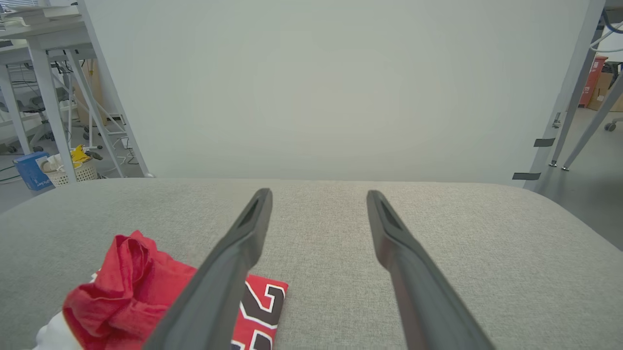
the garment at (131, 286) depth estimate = 202 millimeters.
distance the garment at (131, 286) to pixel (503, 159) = 762 millimeters.
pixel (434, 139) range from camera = 602 millimeters.
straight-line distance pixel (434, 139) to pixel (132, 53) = 854 millimeters.
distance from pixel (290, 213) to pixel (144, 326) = 222 millimeters.
